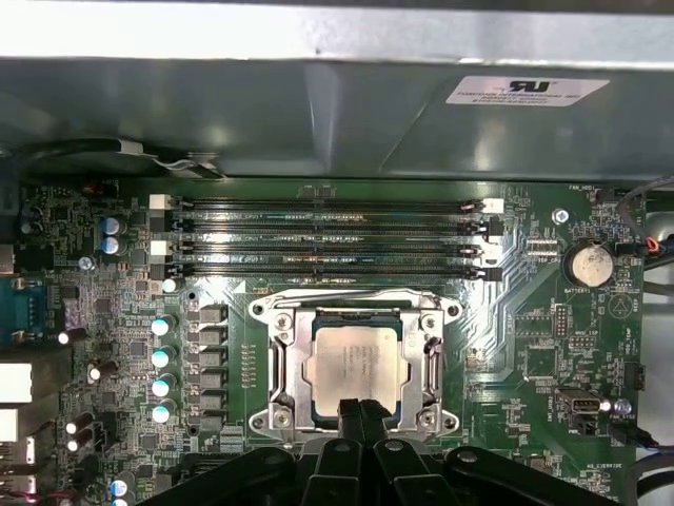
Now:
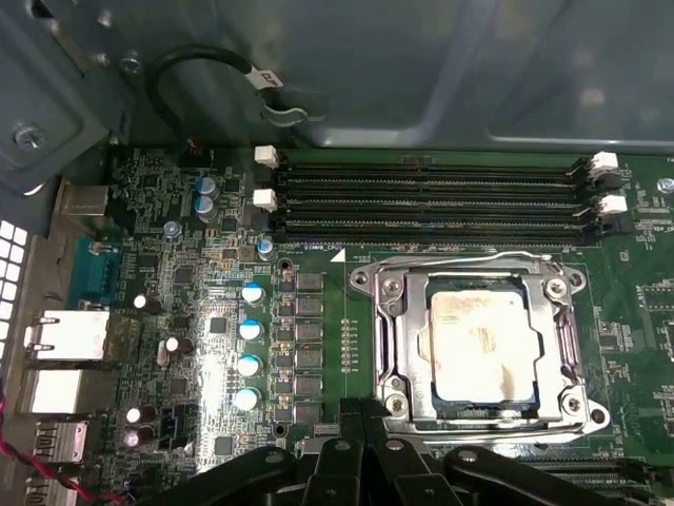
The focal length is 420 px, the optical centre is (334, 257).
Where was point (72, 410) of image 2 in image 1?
[15, 437]
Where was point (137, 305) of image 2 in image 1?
[61, 341]
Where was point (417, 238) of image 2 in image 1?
[312, 272]
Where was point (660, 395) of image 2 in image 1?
[507, 406]
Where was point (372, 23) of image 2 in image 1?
[222, 129]
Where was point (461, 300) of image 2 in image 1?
[343, 334]
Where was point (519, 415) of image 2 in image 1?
hidden
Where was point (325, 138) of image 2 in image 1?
[225, 168]
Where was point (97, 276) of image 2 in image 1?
[24, 313]
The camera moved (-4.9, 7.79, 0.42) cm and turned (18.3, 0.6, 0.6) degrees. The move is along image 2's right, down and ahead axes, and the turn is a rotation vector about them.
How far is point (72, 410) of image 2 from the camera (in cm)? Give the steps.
Match in image 1: (15, 437)
Lens distortion: small
With the camera's turn undone = (15, 437) rotated by (-18.3, -0.6, -0.6) degrees = (-64, 636)
Disparity in y = 636 − 410 = 226 px
Pixels from centre = 636 − 257 = 379 px
Depth = (focal length × move down − pixels from centre × move ahead) ÷ disparity = (420 × 7.79 − 379 × 0.42) ÷ 226 = (3271.8 − 159.18) ÷ 226 = 3112.62 ÷ 226 = 13.8 cm
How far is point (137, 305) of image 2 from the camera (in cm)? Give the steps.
Match in image 1: (61, 341)
Lens distortion: small
With the camera's turn undone = (61, 341) rotated by (-18.3, -0.6, -0.6) degrees = (20, 501)
Disparity in y = 501 − 305 = 196 px
Pixels from centre = 501 − 257 = 244 px
Depth = (focal length × move down − pixels from centre × move ahead) ÷ disparity = (420 × 7.79 − 244 × 0.42) ÷ 196 = (3271.8 − 102.48) ÷ 196 = 3169.32 ÷ 196 = 16.2 cm
